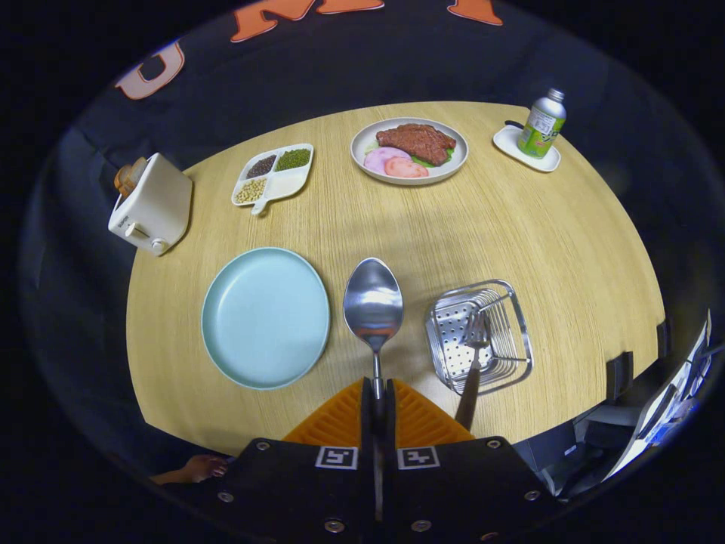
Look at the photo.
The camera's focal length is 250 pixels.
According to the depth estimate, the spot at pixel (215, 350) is 29.0 centimetres from the camera.
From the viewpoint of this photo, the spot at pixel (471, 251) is 30.4 centimetres away.
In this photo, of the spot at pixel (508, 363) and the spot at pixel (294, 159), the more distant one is the spot at pixel (294, 159).
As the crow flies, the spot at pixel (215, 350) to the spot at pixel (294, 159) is 40.8 centimetres.
